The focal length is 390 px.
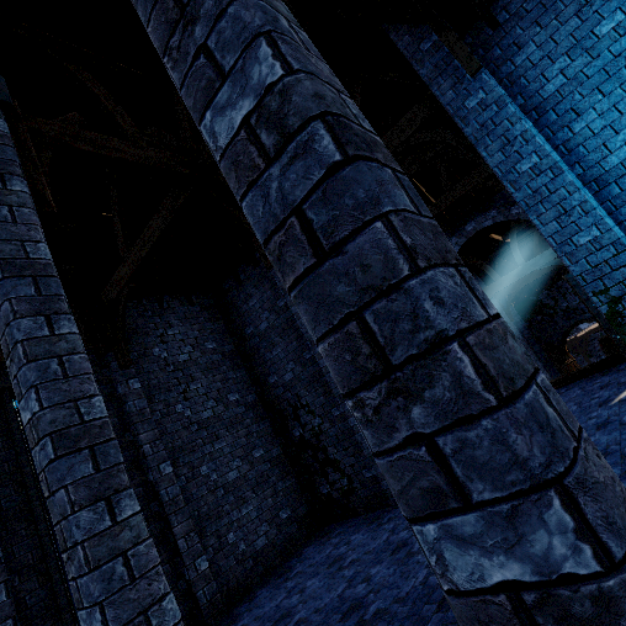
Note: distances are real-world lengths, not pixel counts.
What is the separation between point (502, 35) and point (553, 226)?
11.4ft

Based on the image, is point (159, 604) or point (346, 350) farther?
point (159, 604)

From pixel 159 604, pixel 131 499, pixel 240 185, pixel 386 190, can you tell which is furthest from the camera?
pixel 131 499

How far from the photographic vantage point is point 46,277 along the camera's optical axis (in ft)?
11.6

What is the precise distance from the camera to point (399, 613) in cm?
467

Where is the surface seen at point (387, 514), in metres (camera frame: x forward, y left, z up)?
(8.49, -1.57, -4.29)

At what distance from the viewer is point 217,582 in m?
7.73

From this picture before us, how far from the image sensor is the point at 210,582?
24.8ft

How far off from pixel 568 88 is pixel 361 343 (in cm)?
746

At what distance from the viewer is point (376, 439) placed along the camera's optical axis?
1.23m

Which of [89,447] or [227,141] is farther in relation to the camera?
[89,447]

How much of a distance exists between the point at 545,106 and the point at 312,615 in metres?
8.68

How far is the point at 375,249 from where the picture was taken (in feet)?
3.85

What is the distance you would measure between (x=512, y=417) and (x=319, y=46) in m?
9.19

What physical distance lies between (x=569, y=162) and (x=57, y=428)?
7782 mm

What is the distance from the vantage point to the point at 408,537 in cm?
671

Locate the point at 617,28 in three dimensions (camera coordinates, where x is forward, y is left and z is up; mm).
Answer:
(6013, -4514, 4218)

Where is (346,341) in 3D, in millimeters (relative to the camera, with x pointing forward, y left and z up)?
(1257, -105, -92)

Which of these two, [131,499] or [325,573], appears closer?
[131,499]

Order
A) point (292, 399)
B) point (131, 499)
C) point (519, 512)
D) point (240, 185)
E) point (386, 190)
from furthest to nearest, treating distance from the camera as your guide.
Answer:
point (292, 399), point (131, 499), point (240, 185), point (386, 190), point (519, 512)

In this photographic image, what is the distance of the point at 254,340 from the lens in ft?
36.4

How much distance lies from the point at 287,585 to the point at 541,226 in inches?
305

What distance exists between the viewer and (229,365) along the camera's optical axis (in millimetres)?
10824
